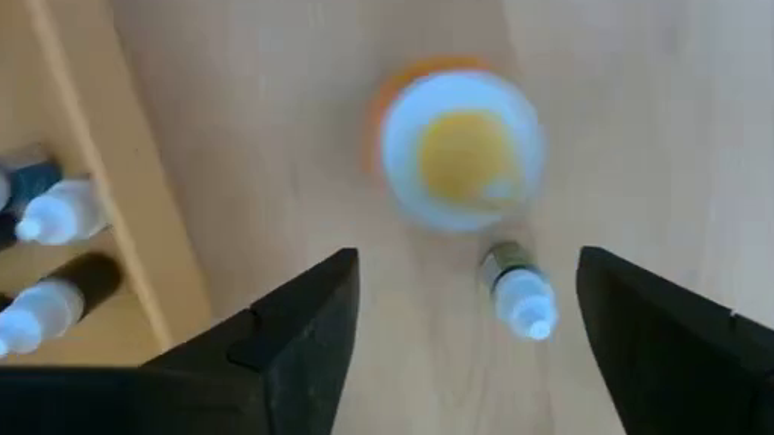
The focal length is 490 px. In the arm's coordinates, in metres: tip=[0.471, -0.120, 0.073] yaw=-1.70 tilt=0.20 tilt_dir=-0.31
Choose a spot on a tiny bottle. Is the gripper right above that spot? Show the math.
Tiny bottle: at (52, 305)
Where the gripper would land: (427, 199)
Error right in the picture: about -0.120 m
Error up in the picture: about -0.024 m
Picture right, in the arm's axes = (cos(yaw), sin(yaw)) = (cos(-1.70), sin(-1.70)) = (-0.129, -0.992)
Picture up, in the arm's axes = (-sin(yaw), cos(yaw)) = (0.992, -0.129)
Move = error right * picture right + error up * picture up = -0.120 * (-0.129, -0.992) + (-0.024) * (0.992, -0.129) = (-0.008, 0.122) m
New position = tip + move = (0.471, -0.120) + (-0.008, 0.122) = (0.463, 0.002) m
Distance to move = sqrt((-0.008)^2 + 0.122^2) = 0.122 m
Lined up (within 0.02 m)? 0.122 >= 0.02, so no
